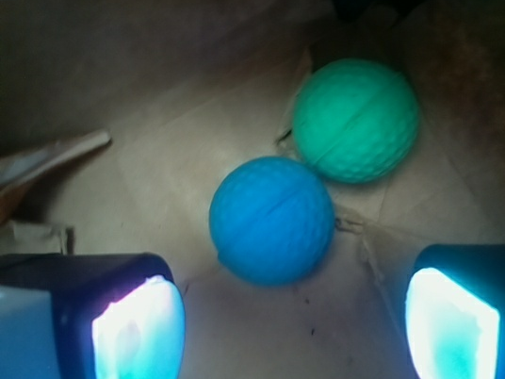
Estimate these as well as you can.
The blue ball seen at <270, 210> width?
Answer: ~1.5 inches
Depth estimate for the blue ball seen at <270, 210>, please.
Answer: ~3.4 inches
